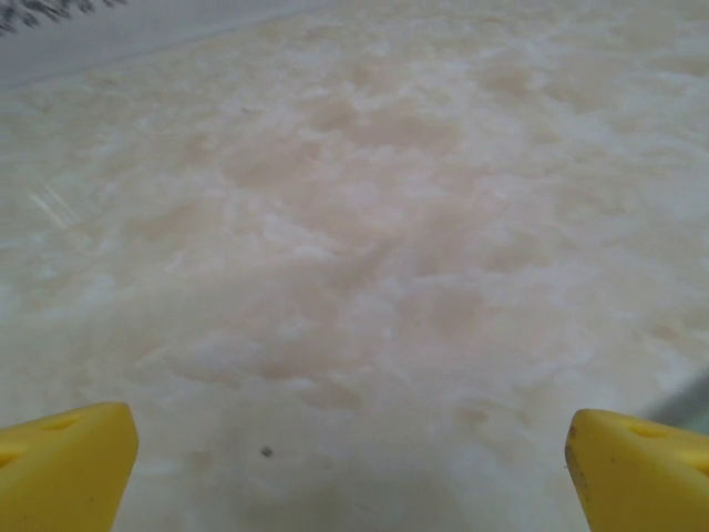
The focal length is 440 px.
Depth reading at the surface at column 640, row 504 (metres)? From the lens, the surface at column 640, row 504 is about 0.071 m away.
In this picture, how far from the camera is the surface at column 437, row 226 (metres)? From where the picture was taken, the surface at column 437, row 226 is about 0.254 m away.
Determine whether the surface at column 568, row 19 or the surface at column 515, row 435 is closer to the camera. Of the surface at column 515, row 435 and the surface at column 568, row 19, the one nearer the lens is the surface at column 515, row 435.
